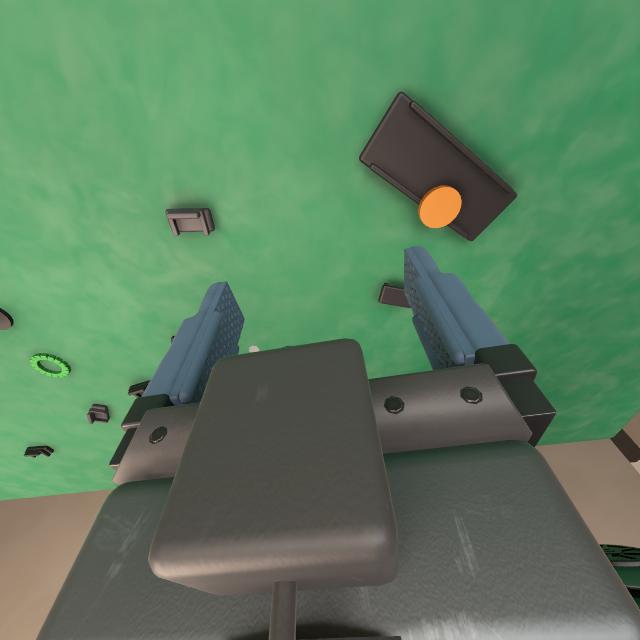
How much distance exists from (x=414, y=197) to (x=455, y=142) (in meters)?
0.05

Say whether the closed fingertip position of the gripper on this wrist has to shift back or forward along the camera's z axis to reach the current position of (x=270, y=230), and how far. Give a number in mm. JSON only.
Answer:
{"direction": "forward", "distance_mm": 153}

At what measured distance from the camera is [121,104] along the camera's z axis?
9.37 inches

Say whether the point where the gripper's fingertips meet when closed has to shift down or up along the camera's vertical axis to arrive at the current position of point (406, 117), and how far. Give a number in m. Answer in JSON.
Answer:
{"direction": "up", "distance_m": 0.155}

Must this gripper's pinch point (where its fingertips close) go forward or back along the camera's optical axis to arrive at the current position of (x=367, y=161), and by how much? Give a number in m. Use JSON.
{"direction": "forward", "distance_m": 0.105}

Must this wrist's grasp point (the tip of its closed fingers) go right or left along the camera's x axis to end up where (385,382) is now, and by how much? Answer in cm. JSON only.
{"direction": "right", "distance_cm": 1.8}

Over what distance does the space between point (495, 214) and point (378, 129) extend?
153 mm

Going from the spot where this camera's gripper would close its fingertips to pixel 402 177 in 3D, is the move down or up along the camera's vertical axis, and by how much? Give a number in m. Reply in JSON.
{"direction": "up", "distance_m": 0.119}

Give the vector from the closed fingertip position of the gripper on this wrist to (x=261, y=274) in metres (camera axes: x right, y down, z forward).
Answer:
(-0.071, -0.037, 0.188)

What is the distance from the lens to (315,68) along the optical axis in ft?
0.74

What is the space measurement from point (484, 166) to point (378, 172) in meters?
0.10

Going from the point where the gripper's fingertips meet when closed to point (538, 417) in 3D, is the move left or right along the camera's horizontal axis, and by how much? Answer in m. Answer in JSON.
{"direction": "right", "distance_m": 0.055}

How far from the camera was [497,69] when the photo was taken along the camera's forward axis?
0.23 meters

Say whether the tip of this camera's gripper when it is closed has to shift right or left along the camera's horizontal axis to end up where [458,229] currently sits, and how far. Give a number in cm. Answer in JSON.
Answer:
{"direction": "right", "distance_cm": 14.9}

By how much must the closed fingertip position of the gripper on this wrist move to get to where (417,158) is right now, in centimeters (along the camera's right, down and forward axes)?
(9.2, -13.1, 10.4)

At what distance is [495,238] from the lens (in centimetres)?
32.2

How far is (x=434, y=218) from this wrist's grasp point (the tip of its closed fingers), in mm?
195

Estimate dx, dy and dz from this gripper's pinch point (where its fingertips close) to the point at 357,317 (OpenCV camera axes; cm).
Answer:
(5.4, 1.5, 23.5)

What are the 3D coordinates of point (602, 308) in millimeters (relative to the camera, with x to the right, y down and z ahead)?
(393, -16, 391)

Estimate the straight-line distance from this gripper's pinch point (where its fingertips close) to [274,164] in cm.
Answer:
17.7
